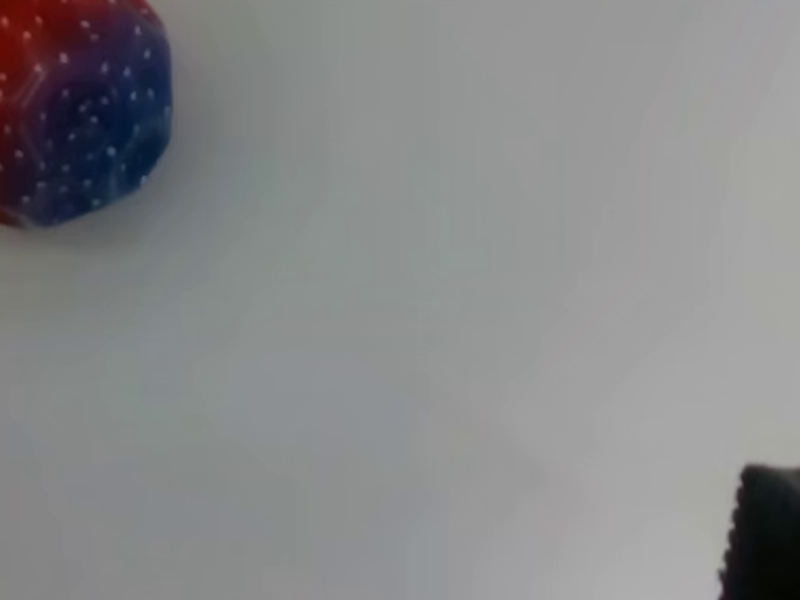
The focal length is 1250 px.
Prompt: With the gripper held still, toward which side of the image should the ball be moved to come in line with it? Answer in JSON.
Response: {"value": "right"}

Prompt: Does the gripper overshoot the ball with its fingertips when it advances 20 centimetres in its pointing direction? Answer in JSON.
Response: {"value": true}

